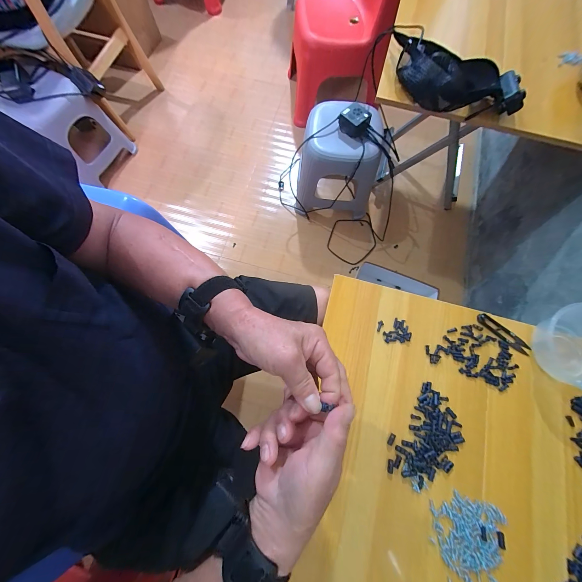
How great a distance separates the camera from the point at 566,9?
2.317ft

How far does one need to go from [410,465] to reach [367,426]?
3.14 inches

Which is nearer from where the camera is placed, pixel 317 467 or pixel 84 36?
pixel 317 467

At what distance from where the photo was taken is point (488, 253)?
91.7 centimetres

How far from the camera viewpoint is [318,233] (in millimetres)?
1065

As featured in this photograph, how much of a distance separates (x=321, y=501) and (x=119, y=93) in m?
2.044

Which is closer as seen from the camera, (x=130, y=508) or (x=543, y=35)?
(x=130, y=508)

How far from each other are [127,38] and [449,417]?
1.889m

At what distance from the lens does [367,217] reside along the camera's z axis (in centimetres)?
107.7

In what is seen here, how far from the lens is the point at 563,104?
653 millimetres

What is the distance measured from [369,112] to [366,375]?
0.849 m

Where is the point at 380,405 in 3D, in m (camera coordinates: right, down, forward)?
(0.149, 0.191, 0.406)

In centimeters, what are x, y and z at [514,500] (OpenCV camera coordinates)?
(33.2, 31.1, 36.3)

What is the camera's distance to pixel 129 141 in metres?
1.190

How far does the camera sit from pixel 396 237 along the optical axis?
104.6cm

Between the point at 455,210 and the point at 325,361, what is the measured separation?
1.192 m

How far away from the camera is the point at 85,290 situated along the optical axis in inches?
8.17

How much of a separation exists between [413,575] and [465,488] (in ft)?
0.453

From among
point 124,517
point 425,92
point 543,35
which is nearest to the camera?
point 124,517

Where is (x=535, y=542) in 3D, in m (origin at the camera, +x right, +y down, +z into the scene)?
(0.348, 0.359, 0.349)

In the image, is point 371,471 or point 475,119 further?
point 475,119

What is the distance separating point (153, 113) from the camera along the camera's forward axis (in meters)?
1.327

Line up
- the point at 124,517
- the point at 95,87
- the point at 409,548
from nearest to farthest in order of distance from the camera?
the point at 124,517 → the point at 409,548 → the point at 95,87
